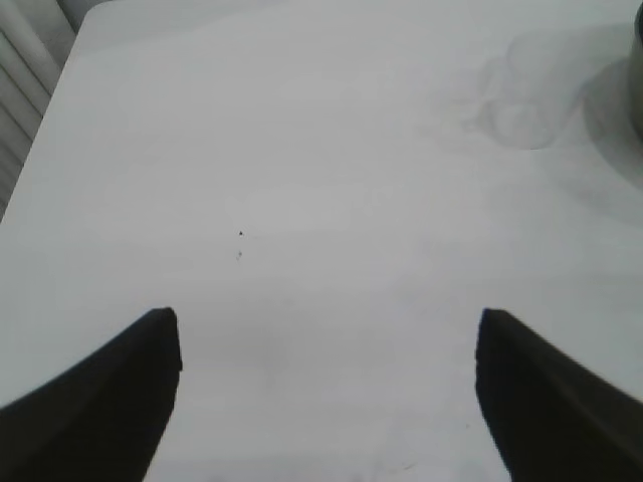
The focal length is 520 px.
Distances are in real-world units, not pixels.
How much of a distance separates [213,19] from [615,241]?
46.4 centimetres

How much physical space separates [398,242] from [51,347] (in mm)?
264

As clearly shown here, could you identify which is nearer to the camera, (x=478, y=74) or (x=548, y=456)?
(x=548, y=456)

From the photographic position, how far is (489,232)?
1.339 ft

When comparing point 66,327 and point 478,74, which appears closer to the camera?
point 66,327

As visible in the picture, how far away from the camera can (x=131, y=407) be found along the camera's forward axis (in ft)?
0.286

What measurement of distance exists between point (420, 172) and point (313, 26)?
0.233 m

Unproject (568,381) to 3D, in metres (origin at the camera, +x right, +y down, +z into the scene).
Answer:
(0.041, 0.026, 0.089)

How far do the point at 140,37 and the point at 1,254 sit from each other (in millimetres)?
284

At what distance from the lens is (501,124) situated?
475mm

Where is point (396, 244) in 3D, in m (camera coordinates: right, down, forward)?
(0.053, 0.013, 0.406)

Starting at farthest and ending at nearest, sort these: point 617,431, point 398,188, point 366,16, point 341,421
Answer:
point 366,16
point 398,188
point 341,421
point 617,431

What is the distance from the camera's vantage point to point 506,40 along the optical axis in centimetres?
54.1

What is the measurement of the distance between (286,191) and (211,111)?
0.417ft

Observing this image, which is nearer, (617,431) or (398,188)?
(617,431)

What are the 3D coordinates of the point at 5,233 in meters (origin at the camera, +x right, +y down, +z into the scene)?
(-0.267, 0.005, 0.432)

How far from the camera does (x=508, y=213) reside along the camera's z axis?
16.47 inches

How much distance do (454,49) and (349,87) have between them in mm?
122

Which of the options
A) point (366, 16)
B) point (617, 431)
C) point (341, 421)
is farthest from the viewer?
point (366, 16)

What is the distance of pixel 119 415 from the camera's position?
0.083m

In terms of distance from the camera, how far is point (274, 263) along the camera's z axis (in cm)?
40.1

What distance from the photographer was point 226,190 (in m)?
0.445

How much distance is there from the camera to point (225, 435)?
33.1cm
